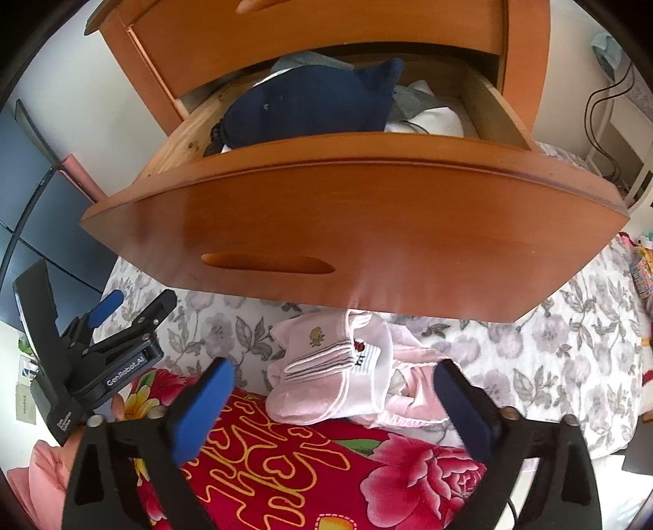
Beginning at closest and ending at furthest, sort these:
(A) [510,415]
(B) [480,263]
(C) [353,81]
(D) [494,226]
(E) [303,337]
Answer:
(A) [510,415], (D) [494,226], (B) [480,263], (C) [353,81], (E) [303,337]

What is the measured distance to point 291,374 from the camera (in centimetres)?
22.3

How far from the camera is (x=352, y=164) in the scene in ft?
0.24

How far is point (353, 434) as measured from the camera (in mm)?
203

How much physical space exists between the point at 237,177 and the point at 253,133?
133 mm

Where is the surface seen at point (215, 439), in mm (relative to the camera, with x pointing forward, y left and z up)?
(153, 90, -119)

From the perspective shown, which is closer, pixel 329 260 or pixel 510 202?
pixel 510 202

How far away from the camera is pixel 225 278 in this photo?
0.656ft

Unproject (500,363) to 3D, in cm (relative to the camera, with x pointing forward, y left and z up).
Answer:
(26.2, -22.1, -10.0)

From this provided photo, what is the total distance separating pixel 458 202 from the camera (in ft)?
0.26

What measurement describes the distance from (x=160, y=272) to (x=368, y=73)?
0.29 metres

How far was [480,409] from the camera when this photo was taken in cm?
6.9

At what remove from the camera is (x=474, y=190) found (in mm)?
70

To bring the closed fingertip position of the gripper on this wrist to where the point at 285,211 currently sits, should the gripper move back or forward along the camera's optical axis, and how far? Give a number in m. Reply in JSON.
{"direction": "back", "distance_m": 0.024}

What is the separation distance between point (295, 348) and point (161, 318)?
0.425 feet

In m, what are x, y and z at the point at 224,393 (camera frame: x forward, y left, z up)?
(0.098, 0.048, -0.048)

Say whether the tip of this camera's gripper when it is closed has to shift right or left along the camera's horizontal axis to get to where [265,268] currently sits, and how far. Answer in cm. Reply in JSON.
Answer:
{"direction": "left", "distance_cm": 4.6}

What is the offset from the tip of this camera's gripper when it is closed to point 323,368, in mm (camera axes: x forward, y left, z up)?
(77, 8, -33)

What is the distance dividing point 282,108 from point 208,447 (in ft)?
0.92

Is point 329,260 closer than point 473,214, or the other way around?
point 473,214

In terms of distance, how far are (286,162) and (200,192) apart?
48mm

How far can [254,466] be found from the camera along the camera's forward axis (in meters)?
0.14

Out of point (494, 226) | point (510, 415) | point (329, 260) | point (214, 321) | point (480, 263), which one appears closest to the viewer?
point (510, 415)

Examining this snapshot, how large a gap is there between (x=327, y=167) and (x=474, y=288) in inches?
4.38

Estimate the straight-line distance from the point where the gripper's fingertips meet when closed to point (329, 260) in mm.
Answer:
52

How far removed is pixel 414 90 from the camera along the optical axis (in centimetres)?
19.9

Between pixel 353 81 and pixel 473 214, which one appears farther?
pixel 353 81
